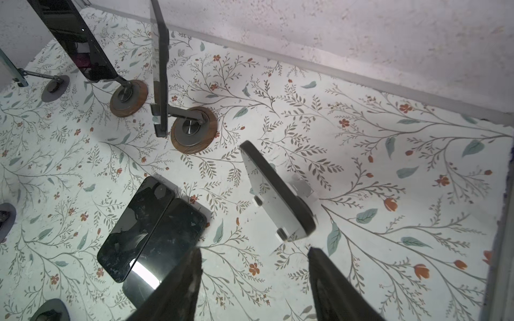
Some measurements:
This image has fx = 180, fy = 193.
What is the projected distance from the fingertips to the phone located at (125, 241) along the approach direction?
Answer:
14.1 centimetres
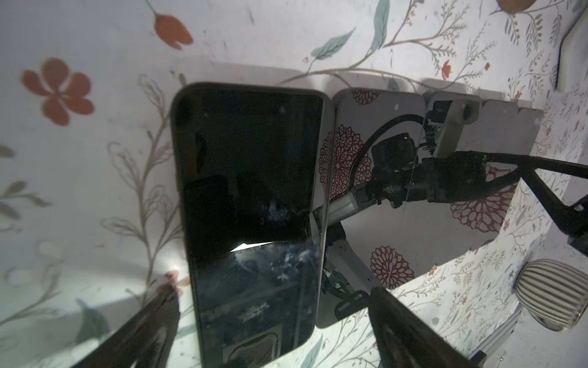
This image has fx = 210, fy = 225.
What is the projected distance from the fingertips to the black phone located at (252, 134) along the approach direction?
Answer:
2.4 centimetres
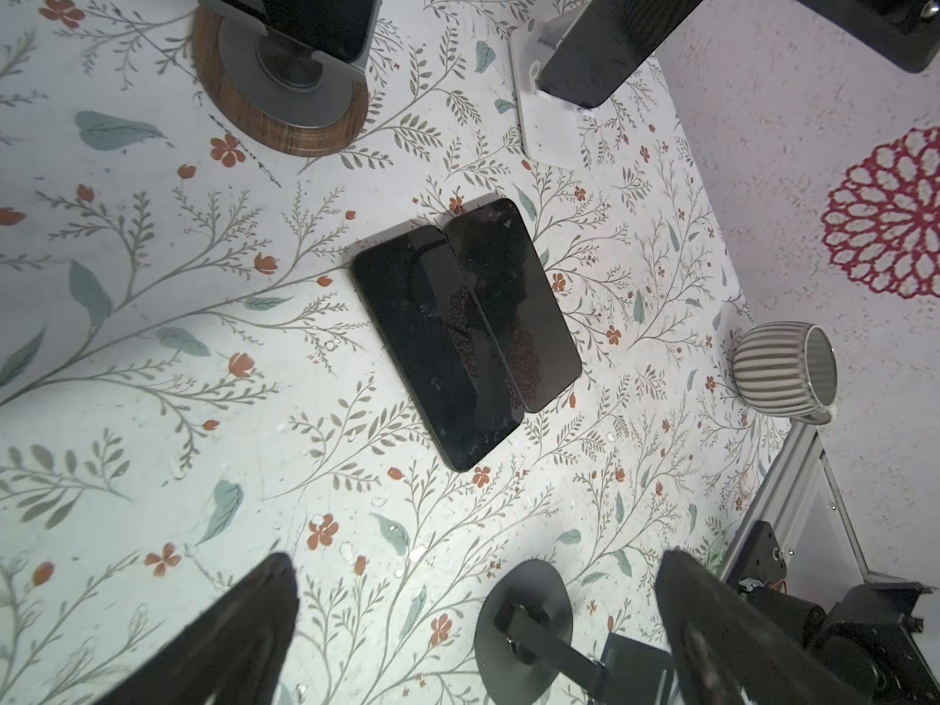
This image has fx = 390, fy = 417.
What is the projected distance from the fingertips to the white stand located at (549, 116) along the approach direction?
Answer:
33.5 centimetres
